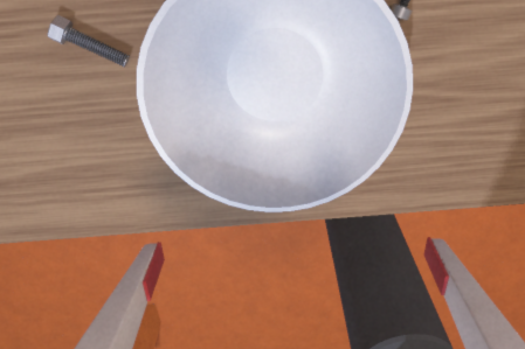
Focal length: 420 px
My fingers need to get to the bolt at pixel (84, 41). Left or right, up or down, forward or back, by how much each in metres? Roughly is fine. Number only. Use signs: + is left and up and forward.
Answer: (0.11, 0.02, 0.14)
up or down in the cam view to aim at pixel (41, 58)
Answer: up
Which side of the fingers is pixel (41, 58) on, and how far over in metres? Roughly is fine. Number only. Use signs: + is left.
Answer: 0.14
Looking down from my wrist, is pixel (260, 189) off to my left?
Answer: yes
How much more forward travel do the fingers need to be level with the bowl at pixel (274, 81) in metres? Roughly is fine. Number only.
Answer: 0.15
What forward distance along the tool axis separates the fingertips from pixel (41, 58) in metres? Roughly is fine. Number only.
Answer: 0.15
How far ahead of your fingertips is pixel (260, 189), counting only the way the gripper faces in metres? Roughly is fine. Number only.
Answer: 0.12
